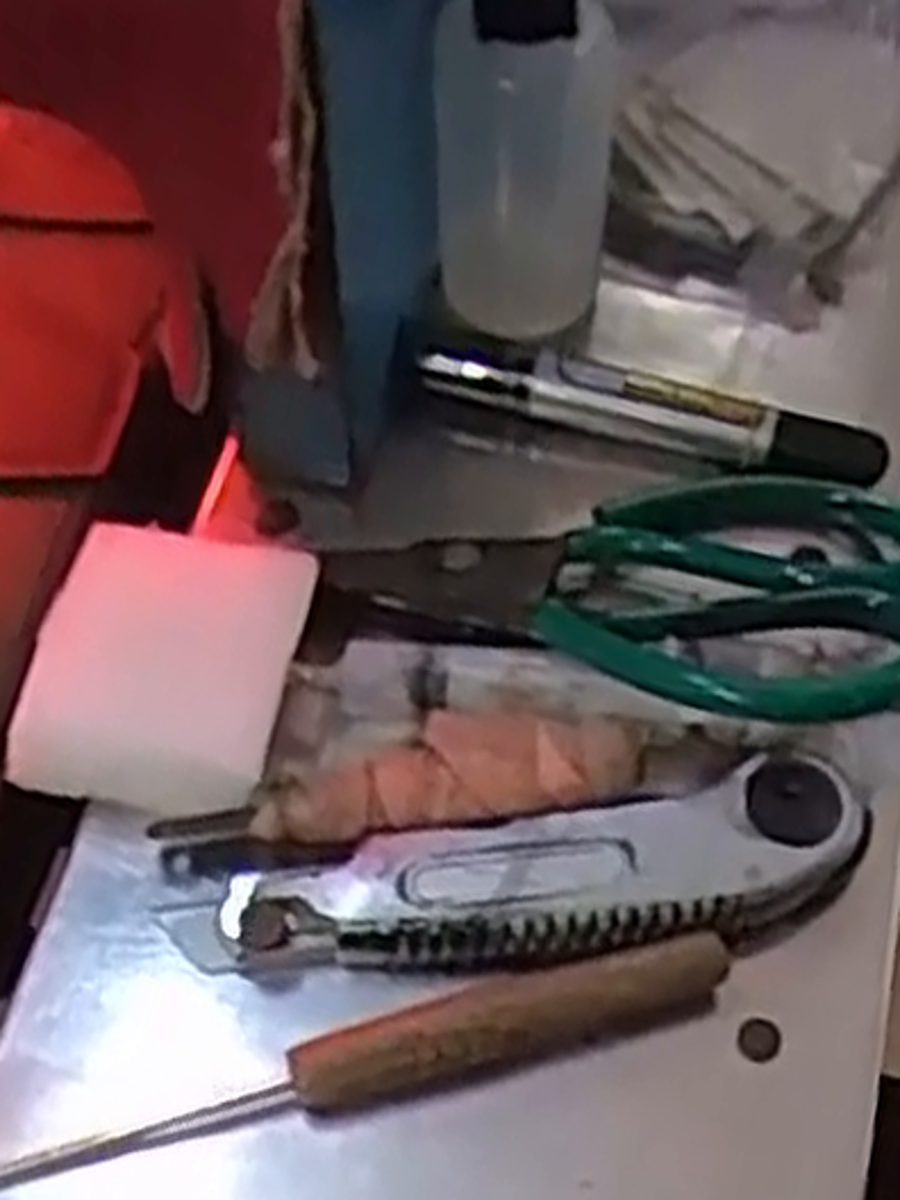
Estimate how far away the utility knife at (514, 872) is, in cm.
42.4
